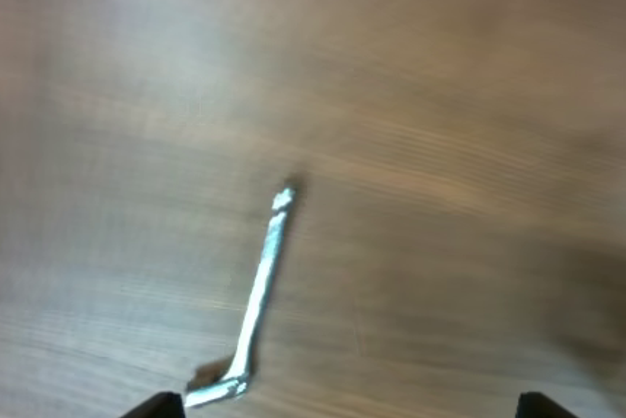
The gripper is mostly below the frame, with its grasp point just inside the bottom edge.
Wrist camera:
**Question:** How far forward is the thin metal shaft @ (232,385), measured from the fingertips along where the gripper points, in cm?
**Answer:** 14.1

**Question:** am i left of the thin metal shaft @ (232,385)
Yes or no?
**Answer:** No.

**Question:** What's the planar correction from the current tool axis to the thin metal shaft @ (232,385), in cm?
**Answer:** left 7.1, down 12.2

